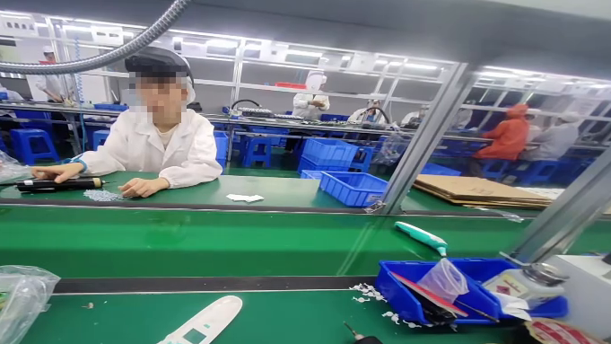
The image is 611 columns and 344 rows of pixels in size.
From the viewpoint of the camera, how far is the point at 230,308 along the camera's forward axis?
0.309 metres

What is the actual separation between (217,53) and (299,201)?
356.5cm

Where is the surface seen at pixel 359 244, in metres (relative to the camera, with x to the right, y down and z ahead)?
(0.168, 0.293, 0.884)

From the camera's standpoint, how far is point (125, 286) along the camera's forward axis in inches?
12.21

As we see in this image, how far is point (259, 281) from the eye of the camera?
39.0cm

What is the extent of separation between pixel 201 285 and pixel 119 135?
0.854 m

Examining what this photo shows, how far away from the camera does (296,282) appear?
0.414m

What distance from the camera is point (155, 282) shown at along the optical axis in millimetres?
332

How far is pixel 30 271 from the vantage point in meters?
0.237

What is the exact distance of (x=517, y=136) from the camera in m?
4.690

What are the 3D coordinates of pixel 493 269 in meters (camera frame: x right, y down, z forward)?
(0.303, 0.216, 0.514)

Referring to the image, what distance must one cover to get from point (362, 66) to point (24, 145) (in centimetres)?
383.8

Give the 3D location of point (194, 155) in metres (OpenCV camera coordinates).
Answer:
(-0.369, -0.083, 0.931)

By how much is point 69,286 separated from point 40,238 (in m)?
0.576

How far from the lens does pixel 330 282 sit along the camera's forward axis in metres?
0.434

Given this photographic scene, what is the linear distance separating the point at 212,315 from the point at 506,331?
1.289 ft

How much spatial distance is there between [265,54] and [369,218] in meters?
3.127

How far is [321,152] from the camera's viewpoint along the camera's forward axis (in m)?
3.281
